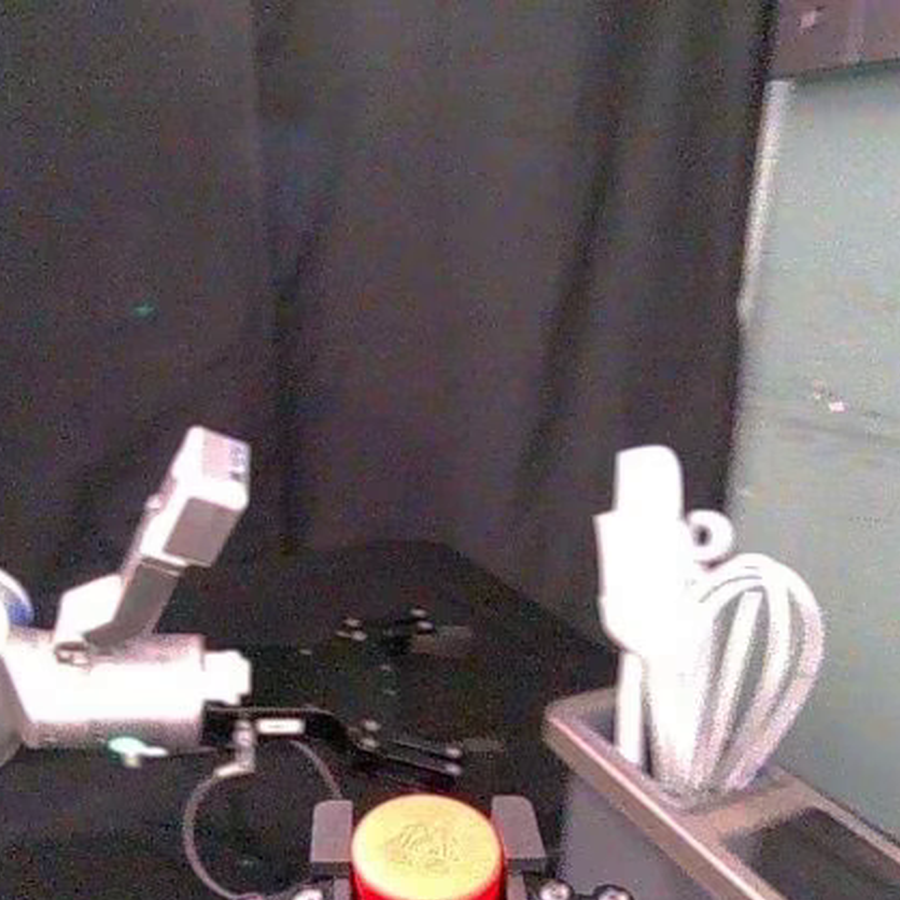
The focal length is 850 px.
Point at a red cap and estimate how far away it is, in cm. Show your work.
Location: (425, 851)
Edge pixels: (356, 892), (498, 892)
Apparent span = 498 - 356 = 142 px
True span: about 2.2 cm
Distance from the camera = focal length * true span / apparent span = 850 * 2.2 / 142 = 13.2 cm
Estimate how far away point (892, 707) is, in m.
0.827
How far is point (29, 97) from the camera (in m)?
0.663
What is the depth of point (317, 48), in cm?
72.2
